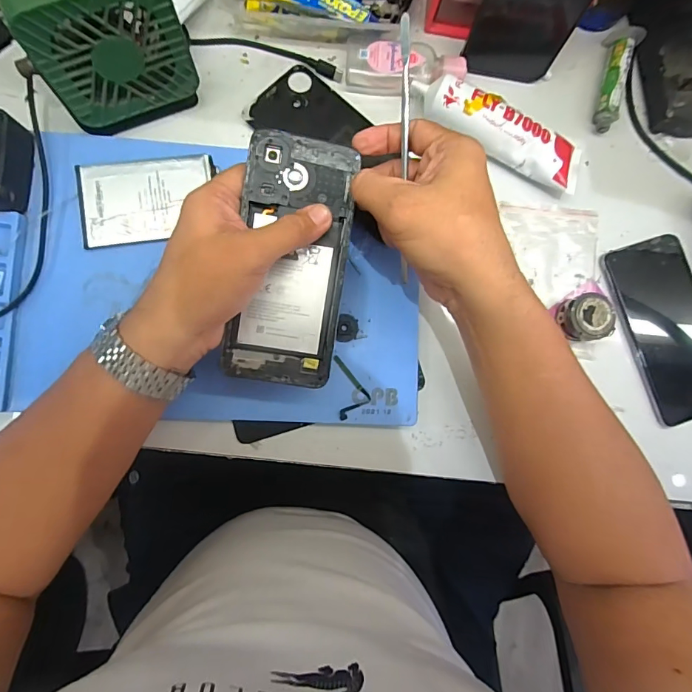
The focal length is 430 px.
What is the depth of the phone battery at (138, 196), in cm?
34.2
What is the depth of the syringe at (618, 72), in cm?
39.0
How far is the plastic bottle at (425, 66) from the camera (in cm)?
37.5
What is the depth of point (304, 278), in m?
0.30
